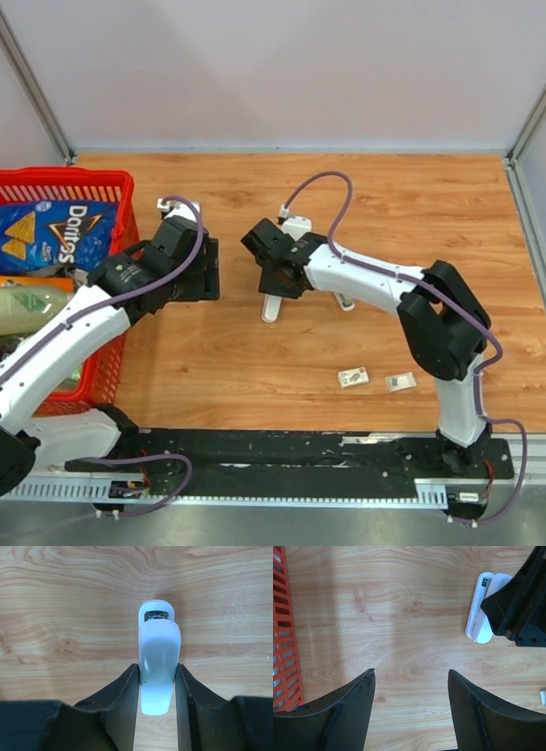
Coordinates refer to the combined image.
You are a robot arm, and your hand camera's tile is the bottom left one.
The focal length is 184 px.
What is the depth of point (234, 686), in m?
0.191
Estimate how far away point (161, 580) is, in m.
0.167
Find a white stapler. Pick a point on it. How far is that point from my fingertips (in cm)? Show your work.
Where the fingertips would meet: at (149, 669), depth ≈ 14.9 cm
White stapler: at (158, 653), depth ≈ 12.0 cm
Ahead = object depth - fingertip depth = 12.0 - 14.9 = -2.9 cm
Right of the fingertips ≈ 0.7 cm
Down from the fingertips ≈ -1.4 cm
Distance = sqrt(ahead^2 + right^2 + down^2) = sqrt((-2.9)^2 + 0.7^2 + (-1.4)^2) = 3.3 cm
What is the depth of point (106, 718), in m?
0.060
